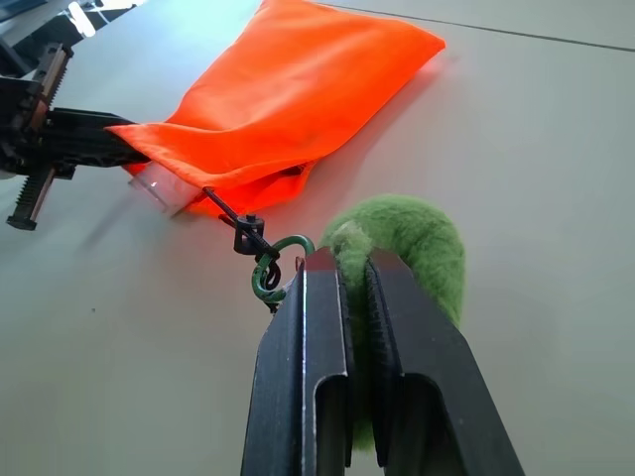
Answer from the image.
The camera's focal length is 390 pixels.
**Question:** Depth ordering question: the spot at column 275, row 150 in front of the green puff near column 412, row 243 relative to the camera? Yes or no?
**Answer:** No

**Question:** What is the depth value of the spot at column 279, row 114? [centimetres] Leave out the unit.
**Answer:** 24.2

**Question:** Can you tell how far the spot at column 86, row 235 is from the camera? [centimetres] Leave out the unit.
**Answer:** 28.3

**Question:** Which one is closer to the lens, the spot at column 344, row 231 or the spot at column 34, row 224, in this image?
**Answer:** spot at column 344, row 231

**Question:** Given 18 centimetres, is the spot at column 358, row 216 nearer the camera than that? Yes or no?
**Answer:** Yes

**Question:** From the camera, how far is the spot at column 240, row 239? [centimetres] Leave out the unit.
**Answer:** 12.3

